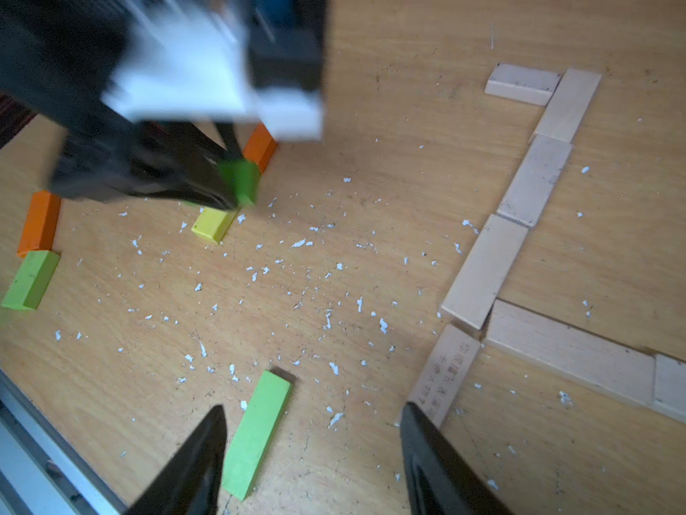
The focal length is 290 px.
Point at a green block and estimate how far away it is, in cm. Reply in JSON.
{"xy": [265, 408], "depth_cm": 21.2}
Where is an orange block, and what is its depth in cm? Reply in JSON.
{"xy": [45, 204], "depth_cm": 35.7}
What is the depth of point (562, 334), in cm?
19.5
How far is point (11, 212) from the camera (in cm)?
38.7
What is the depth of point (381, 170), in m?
0.296
